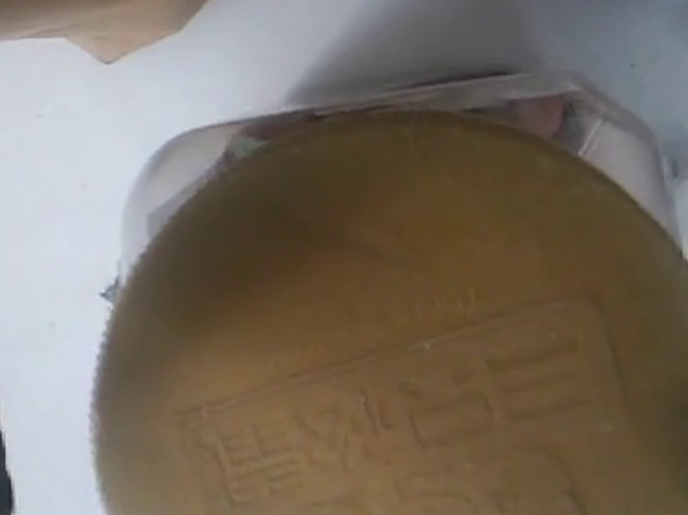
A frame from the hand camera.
the lid at <400, 398> depth (from camera): 11.8 cm
the spot at pixel <549, 471> depth (from camera): 12.0 cm
the spot at pixel <254, 380> depth (from camera): 11.7 cm
the spot at pixel <50, 125> depth (from camera): 29.1 cm
the spot at pixel <606, 444> depth (from camera): 11.9 cm
the spot at pixel <366, 407> depth (from camera): 11.8 cm
distance from camera to the spot at pixel <439, 164>: 11.2 cm
